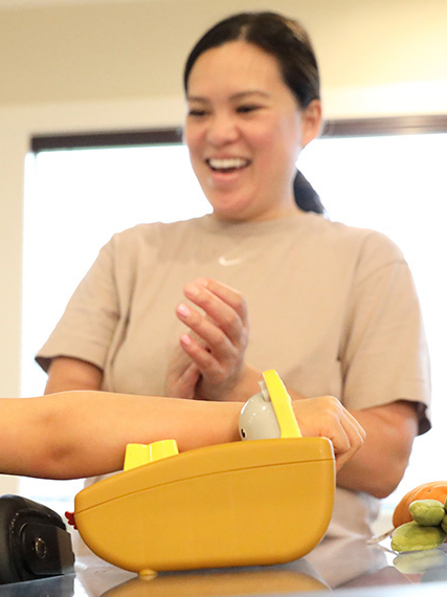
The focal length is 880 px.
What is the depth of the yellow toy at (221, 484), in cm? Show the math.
Edge pixels: (104, 561), (331, 442)
True size ~ 17.7 cm
Size in pixels = sqrt((331 - 104)**2 + (561 - 442)**2) = 256 px
Distance = focal length * true size / size in pixels = 880 * 17.7 / 256 = 60.8 cm
